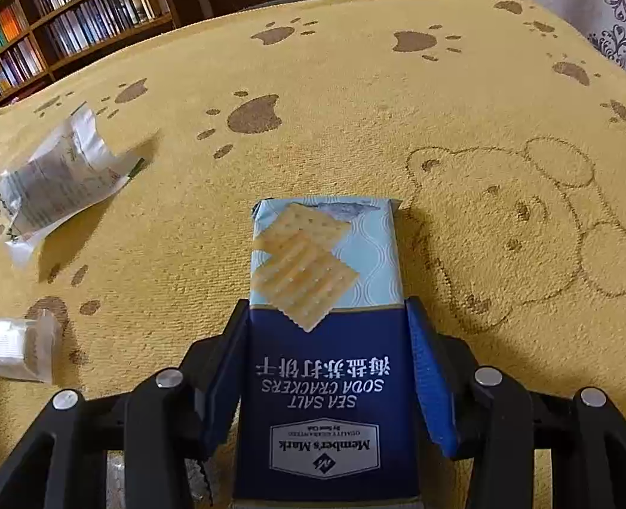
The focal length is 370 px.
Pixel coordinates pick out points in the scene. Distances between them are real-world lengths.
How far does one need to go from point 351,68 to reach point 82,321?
0.762 feet

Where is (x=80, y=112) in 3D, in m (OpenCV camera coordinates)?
(-0.167, -0.095, 0.208)

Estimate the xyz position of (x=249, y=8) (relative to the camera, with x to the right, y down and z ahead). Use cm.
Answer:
(-29.6, -107.2, 133.8)

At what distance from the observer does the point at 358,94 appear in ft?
0.696

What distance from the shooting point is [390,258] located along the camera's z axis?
12.3 cm

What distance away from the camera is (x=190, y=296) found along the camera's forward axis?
5.97 inches

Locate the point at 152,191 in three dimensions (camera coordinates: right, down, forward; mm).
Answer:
(-94, -35, 198)

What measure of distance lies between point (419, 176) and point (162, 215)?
13.3 cm

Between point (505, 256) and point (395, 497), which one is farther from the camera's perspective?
point (505, 256)

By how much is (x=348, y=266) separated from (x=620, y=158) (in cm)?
16.5

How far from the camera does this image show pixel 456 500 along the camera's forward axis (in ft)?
0.292

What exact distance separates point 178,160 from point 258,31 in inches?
7.71

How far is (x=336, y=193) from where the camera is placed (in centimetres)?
16.9

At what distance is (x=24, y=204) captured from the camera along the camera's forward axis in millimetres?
174

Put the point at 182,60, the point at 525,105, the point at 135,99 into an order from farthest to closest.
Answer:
1. the point at 182,60
2. the point at 135,99
3. the point at 525,105

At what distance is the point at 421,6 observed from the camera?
0.938ft

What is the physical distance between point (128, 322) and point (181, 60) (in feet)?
0.905

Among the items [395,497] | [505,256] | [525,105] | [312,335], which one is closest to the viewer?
[395,497]

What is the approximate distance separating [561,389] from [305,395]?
8.5cm

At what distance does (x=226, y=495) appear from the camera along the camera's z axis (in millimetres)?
103

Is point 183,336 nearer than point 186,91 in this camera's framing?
Yes

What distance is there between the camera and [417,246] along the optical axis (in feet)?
0.470

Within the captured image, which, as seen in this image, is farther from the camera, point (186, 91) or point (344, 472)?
point (186, 91)
